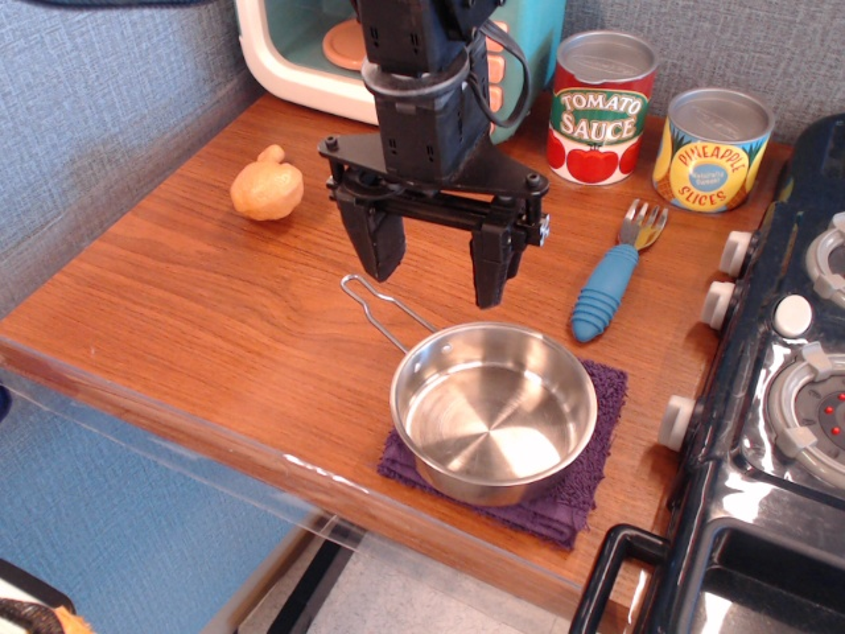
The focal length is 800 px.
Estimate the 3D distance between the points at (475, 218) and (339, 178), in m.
0.066
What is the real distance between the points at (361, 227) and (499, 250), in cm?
6.5
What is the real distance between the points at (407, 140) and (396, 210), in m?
0.046
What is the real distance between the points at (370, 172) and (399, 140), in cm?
4.0
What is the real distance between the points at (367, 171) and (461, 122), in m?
0.052
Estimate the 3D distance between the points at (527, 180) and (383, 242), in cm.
8.2
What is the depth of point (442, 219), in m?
0.337
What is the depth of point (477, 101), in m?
0.318
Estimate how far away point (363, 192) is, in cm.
34.3
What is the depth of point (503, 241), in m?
0.317
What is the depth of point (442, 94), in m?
0.282
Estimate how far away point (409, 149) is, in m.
0.308
